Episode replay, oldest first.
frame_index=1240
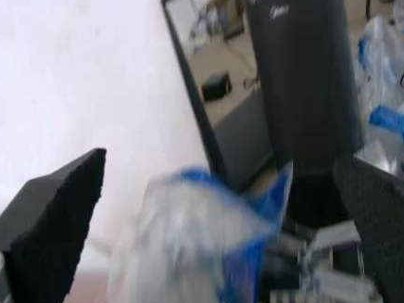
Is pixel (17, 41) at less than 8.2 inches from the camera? no
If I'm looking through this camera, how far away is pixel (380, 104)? 30.9 inches
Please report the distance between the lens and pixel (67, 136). 18.0 inches
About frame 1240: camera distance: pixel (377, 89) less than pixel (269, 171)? yes
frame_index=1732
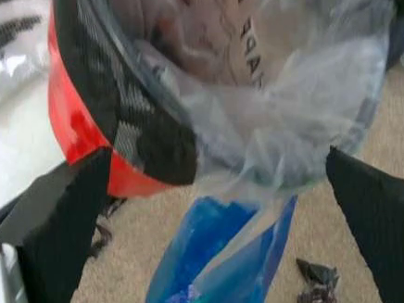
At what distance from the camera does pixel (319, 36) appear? 9.7 inches
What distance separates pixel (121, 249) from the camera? 19.4 inches
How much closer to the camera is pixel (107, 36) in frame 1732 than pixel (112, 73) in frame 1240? 15.7 inches
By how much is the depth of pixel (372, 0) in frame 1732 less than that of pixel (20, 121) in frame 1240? 6.9 inches
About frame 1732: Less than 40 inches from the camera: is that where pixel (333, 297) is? yes
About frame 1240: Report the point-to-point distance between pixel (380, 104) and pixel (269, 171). 16.5 inches
